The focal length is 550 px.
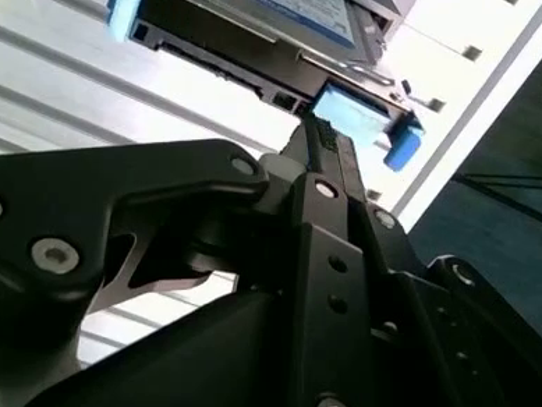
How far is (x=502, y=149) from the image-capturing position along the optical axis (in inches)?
50.01

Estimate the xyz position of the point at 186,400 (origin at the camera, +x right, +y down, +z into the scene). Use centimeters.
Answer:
(-1.1, 2.4, 6.9)

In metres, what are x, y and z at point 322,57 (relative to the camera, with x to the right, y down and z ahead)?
(0.018, -0.051, 0.193)

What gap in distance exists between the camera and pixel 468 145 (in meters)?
0.377

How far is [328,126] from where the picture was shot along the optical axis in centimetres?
16.6

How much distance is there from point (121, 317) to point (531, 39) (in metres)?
0.377

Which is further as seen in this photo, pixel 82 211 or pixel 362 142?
pixel 362 142

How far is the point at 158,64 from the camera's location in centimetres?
35.0

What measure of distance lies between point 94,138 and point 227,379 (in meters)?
0.335

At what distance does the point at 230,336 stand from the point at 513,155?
1.333 meters

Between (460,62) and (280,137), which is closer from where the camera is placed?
(460,62)

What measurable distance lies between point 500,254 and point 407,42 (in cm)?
124.7

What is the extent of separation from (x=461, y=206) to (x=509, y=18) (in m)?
1.092

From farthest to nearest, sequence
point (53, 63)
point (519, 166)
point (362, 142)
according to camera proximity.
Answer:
1. point (519, 166)
2. point (53, 63)
3. point (362, 142)

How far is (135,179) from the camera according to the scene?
0.323 ft

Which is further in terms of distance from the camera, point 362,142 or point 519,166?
point 519,166

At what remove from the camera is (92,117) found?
14.66 inches

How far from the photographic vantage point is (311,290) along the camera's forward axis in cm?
8.7

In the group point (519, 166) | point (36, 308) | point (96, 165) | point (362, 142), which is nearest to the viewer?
point (36, 308)

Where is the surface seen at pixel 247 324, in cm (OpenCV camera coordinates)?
(-0.4, 1.8, 8.5)

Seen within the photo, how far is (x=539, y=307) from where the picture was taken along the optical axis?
5.064 feet

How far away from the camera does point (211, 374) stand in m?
0.074

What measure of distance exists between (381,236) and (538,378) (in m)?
0.041
